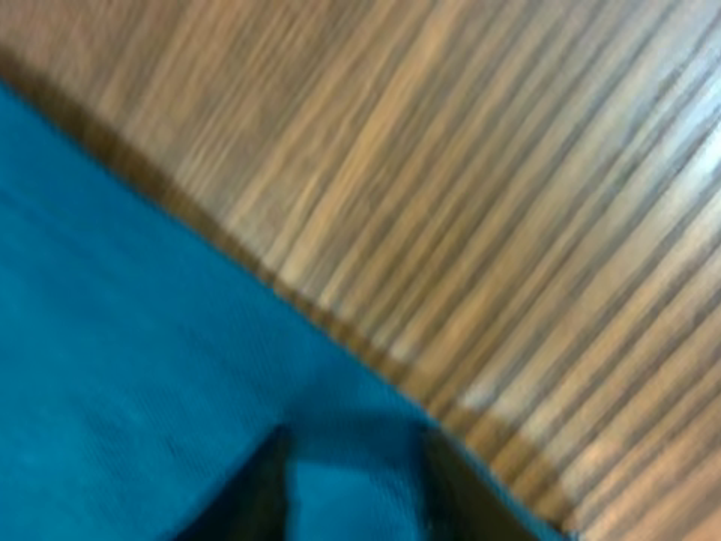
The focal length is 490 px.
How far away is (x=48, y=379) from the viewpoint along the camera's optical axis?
0.11 m

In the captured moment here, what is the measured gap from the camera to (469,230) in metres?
0.09

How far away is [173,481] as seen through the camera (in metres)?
0.11

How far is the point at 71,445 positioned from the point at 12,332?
1.13 inches

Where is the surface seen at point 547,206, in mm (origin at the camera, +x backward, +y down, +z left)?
(-88, -12, -34)

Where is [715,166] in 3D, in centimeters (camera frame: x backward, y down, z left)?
(-8.4, -1.8, -6.2)

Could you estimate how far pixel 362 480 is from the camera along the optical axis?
103 mm

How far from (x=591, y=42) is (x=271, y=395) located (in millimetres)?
88

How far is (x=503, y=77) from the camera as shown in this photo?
0.08 meters

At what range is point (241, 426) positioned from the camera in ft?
0.34

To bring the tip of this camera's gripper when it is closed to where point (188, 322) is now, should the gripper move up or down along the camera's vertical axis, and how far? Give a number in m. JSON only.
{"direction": "up", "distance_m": 0.024}

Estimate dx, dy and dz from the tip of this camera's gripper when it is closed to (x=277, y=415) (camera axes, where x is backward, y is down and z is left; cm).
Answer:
(-0.7, -0.4, 1.8)

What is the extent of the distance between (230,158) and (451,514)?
0.229 feet

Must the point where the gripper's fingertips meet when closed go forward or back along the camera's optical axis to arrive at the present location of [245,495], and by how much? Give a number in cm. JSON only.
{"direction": "back", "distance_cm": 3.0}

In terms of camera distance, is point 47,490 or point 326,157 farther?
point 47,490

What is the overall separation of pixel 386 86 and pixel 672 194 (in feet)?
0.18

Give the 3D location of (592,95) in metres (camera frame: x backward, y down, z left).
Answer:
(-0.083, -0.030, -0.040)

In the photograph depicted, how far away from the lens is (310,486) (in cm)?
10.5

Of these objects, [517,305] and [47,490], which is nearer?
[517,305]

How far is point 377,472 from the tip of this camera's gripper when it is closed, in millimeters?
11

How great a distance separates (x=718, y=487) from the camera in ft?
0.33

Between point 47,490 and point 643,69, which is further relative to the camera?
point 47,490

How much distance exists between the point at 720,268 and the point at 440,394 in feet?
0.19

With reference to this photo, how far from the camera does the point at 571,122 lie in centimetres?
8.4
